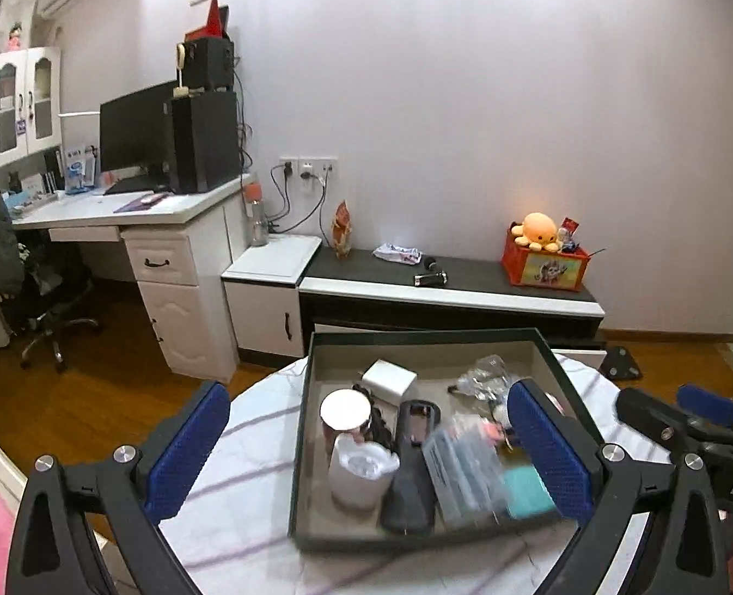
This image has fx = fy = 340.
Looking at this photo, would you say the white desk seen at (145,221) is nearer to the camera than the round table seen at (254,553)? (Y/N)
N.

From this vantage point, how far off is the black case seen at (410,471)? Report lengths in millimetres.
272 mm.

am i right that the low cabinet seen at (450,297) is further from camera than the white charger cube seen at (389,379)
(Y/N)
Y.

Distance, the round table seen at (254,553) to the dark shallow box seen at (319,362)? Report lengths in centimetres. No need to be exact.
22 cm.

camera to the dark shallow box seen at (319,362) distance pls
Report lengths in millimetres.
380 mm.

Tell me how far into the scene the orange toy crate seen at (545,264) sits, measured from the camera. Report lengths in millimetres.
1173 mm.

